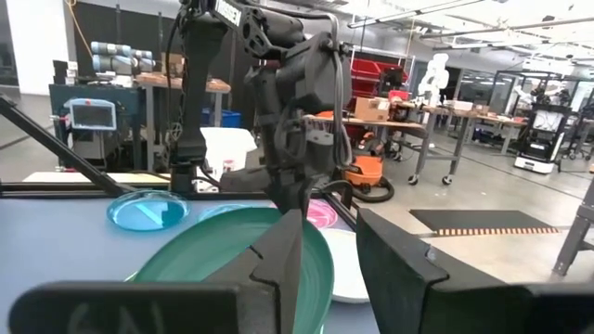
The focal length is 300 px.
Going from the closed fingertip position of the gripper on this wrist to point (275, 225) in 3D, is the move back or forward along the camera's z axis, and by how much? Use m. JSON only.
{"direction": "back", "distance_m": 0.020}

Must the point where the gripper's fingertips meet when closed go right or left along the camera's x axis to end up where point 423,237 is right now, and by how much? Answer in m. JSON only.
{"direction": "right", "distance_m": 1.029}

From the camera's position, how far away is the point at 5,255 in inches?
17.49

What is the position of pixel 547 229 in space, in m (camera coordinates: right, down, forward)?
(2.449, 0.586, 2.920)

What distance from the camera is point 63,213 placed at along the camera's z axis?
0.58 m

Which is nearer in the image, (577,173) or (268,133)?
(268,133)

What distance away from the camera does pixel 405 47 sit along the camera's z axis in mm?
5384

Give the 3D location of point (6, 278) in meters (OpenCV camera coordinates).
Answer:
(-0.392, 0.146, 0.401)

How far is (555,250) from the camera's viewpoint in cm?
253.6

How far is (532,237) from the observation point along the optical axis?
273.1cm

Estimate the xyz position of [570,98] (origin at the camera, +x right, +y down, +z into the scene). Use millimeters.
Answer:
(4384, -1146, 4787)

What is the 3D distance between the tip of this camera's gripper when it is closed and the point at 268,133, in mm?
268

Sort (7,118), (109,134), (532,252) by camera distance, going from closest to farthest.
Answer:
(7,118) → (532,252) → (109,134)

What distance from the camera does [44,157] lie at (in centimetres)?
310.2

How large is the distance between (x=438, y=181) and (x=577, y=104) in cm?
322.1

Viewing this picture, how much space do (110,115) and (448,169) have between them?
4.30 metres

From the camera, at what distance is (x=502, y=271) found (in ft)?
7.04

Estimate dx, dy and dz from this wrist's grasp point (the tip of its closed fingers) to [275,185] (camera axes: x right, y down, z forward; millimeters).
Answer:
(-38, 0, 261)

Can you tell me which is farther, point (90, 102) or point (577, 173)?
point (577, 173)

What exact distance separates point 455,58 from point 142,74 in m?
5.31

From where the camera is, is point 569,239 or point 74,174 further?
point 569,239

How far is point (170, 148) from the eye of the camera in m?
0.65

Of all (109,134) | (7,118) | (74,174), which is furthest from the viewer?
(109,134)

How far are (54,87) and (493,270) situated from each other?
12.122ft

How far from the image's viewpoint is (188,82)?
22.82 inches

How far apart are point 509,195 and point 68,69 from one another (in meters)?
4.97

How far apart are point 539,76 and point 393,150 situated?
306.1 centimetres
